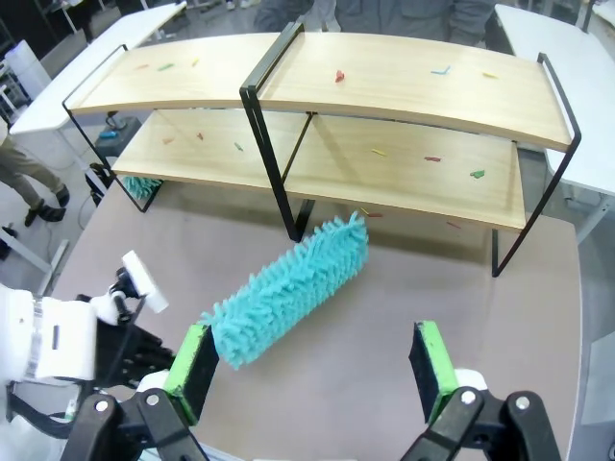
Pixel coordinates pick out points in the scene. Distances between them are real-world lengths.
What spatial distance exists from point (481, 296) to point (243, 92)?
0.527 meters

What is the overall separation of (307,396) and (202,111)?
627 mm

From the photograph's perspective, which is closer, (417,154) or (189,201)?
(417,154)

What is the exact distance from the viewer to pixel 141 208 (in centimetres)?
81.9

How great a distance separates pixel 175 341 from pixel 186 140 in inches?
16.13

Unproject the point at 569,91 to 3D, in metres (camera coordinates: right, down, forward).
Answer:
(0.811, -0.448, 0.788)

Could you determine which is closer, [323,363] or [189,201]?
[323,363]

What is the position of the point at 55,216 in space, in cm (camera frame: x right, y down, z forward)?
(-183.4, -14.2, 204.7)

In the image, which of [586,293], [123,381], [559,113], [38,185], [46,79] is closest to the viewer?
[123,381]

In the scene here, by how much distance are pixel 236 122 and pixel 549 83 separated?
1.908 ft

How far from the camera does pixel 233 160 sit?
62.1 cm

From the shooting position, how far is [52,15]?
3.860 metres

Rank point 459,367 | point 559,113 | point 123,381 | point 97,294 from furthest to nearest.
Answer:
point 97,294 > point 459,367 > point 559,113 > point 123,381

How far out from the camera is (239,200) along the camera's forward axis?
0.778m

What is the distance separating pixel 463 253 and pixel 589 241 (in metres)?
1.294

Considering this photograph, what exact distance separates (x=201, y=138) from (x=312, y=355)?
478 mm

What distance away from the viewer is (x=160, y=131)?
2.340ft

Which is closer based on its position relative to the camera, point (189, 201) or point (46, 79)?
point (189, 201)

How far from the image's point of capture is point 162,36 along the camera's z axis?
3182 millimetres

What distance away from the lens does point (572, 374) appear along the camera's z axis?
468 millimetres

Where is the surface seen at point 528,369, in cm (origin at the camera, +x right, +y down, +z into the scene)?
(39.2, 23.6, 49.5)

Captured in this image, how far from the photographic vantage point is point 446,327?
1.858ft

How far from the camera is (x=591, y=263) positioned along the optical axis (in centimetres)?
126.2
